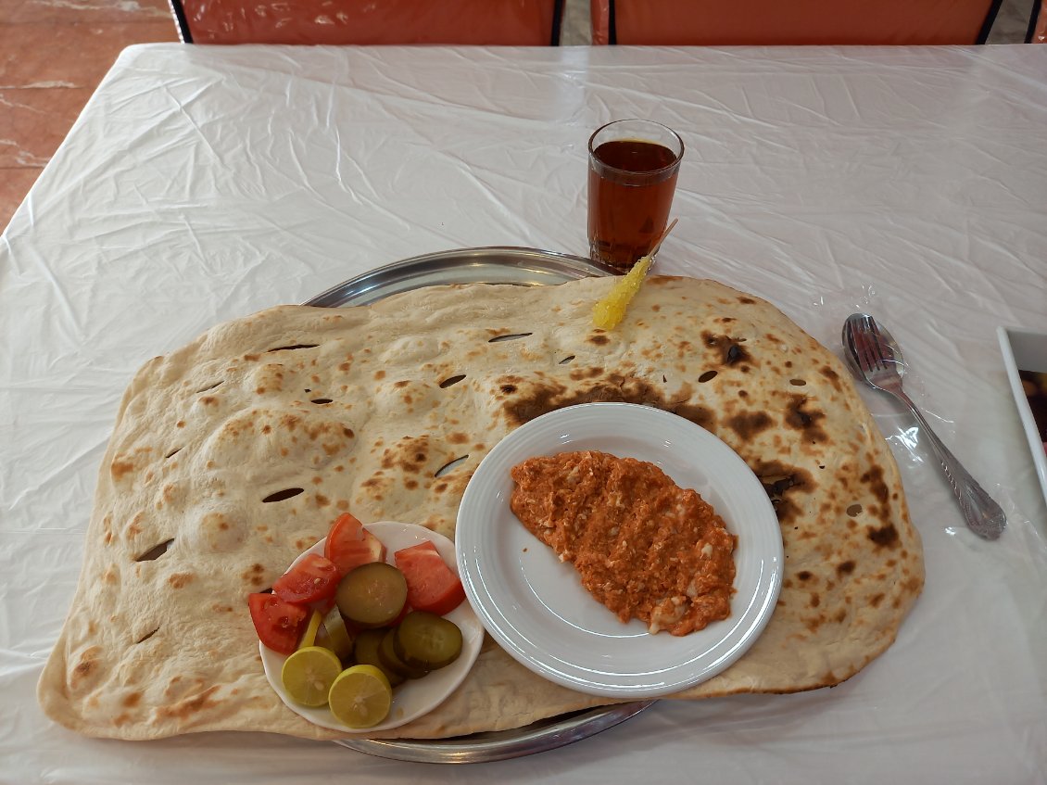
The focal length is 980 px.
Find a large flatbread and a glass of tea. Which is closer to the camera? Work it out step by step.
Large flatbread: pixel (391, 453), depth ≈ 56.7 cm
Glass of tea: pixel (630, 188), depth ≈ 65.3 cm
Compare the depths: 56.7 < 65.3
Closer: large flatbread
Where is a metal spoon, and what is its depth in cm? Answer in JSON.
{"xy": [887, 378], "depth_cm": 62.4}
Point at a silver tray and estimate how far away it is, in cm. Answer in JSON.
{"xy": [521, 276], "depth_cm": 68.9}
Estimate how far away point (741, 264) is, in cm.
71.7
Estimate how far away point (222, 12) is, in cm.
87.0
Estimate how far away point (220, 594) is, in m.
0.517
